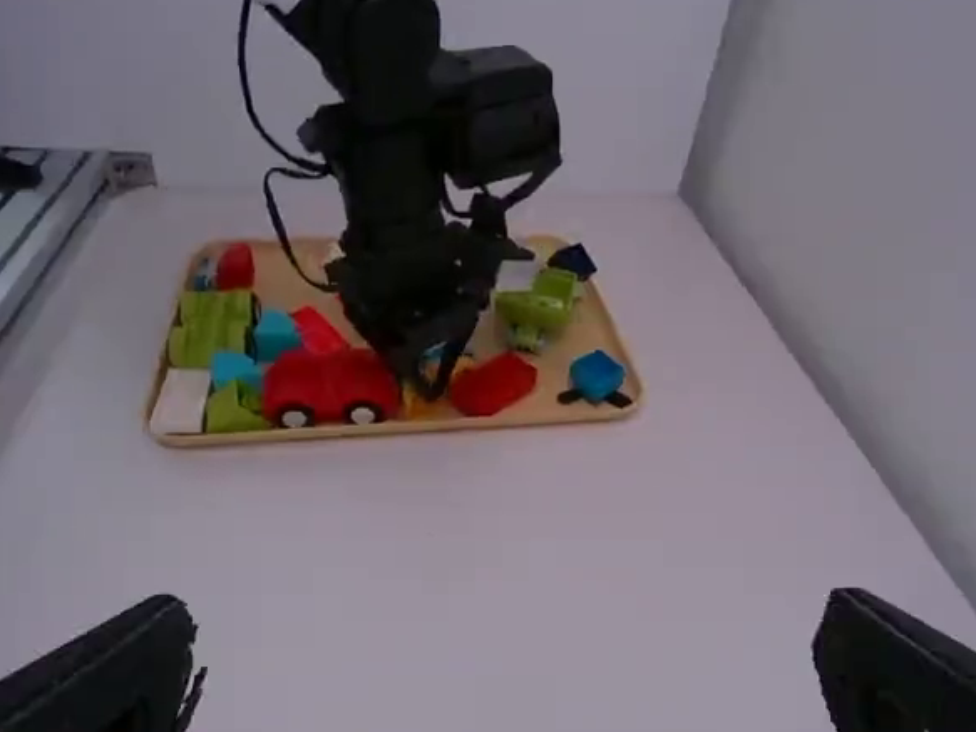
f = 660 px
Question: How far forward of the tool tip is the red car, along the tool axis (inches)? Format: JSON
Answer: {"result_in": 14.0}

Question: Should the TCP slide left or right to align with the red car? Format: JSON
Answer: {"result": "left"}

